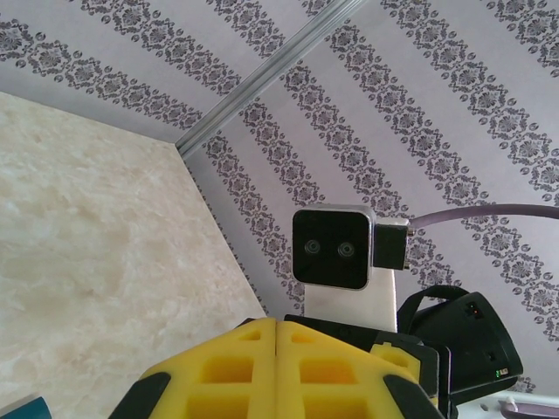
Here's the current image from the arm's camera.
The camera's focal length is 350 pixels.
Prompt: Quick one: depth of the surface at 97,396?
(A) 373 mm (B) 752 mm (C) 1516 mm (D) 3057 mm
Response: (A) 373 mm

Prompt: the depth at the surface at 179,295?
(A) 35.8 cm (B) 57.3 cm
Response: (B) 57.3 cm

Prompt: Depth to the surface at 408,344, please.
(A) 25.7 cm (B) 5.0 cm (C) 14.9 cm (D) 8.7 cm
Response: (C) 14.9 cm

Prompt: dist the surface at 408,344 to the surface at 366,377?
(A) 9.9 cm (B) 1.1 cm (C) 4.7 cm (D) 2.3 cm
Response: (A) 9.9 cm

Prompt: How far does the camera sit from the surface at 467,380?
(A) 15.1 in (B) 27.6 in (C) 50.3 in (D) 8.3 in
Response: (D) 8.3 in

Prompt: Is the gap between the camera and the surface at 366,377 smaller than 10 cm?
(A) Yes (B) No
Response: (A) Yes

